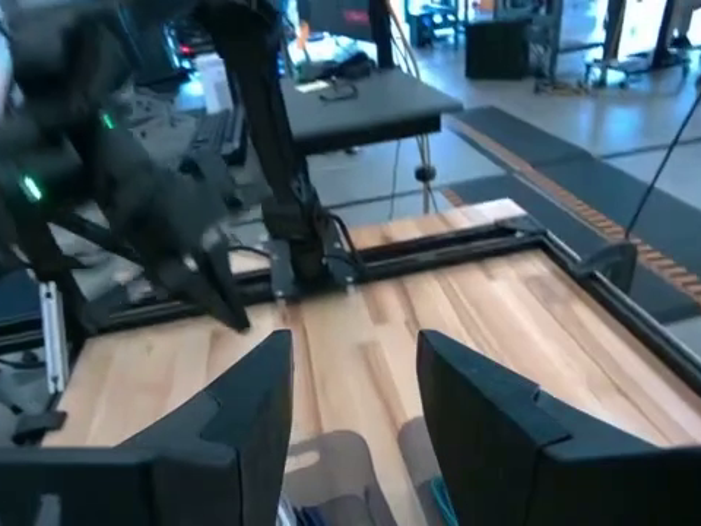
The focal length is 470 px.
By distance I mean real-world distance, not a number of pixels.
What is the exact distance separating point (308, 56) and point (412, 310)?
3.539 feet

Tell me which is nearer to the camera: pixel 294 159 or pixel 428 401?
pixel 428 401

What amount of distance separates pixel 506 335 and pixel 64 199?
20.52 inches

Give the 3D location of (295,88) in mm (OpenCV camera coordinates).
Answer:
(-155, -489, 1326)

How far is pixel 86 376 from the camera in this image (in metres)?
0.63

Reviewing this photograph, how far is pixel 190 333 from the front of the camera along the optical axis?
0.69 meters

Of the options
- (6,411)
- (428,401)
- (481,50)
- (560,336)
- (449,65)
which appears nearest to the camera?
(428,401)

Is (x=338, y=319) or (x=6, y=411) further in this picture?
(x=6, y=411)

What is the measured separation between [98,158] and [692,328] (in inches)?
84.04

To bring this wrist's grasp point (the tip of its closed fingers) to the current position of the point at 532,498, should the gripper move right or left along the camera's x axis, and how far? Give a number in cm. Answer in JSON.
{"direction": "right", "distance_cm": 2.1}

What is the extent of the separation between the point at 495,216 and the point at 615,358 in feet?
1.19

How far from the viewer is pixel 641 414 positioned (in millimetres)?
508

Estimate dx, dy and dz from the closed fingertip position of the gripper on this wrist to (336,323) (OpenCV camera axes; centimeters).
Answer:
(-2.3, 6.6, 56.5)

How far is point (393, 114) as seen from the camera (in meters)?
1.02

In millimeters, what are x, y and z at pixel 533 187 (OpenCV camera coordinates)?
(1119, -462, 3004)

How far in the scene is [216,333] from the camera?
2.236 ft

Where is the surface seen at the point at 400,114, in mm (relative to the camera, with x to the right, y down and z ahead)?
(105, -314, 1018)

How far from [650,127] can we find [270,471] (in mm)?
4297

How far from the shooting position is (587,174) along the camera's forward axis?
308.3 cm

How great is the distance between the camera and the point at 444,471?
0.09 m

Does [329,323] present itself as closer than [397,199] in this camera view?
Yes

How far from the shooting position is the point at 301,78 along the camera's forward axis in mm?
1422

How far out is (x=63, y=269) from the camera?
25.63 inches

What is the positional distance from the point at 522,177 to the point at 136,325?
2.90 metres

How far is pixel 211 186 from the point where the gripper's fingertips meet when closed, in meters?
0.25

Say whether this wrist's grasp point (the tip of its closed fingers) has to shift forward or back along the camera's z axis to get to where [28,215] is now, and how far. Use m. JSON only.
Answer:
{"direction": "forward", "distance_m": 0.177}

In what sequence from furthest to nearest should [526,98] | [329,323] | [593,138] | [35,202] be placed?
[526,98] → [593,138] → [329,323] → [35,202]
